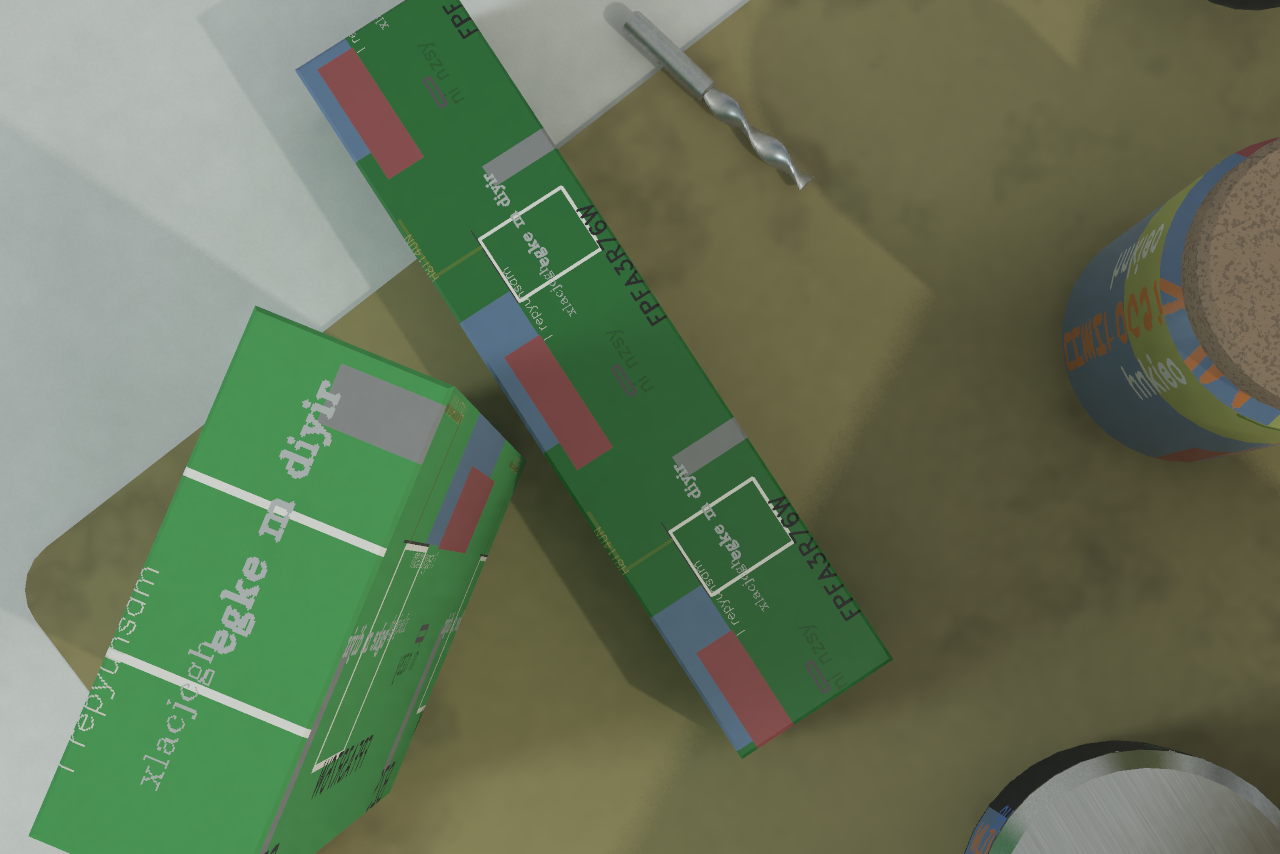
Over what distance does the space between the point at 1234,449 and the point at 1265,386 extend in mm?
69

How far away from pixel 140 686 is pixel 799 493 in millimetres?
227

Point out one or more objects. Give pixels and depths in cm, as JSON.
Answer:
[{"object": "box", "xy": [286, 608], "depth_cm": 30.1}]

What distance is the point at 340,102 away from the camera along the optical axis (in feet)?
1.513

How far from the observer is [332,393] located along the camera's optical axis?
0.999ft

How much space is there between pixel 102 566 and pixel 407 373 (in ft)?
0.708

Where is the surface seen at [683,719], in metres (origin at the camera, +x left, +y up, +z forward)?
(-0.011, -0.076, 0.485)

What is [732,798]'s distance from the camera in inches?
19.02

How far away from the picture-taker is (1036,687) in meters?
0.485

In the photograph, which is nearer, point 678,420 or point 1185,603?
point 678,420

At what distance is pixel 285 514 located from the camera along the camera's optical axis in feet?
0.993

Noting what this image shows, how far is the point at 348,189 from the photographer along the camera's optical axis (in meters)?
0.499

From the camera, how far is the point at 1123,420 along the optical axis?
1.518 feet

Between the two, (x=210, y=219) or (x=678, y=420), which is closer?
(x=678, y=420)

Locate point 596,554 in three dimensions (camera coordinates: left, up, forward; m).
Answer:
(0.011, -0.033, 0.489)

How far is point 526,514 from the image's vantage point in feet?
1.606

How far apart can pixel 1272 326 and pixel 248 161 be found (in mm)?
268

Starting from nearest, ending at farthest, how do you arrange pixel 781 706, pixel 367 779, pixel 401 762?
pixel 367 779, pixel 781 706, pixel 401 762
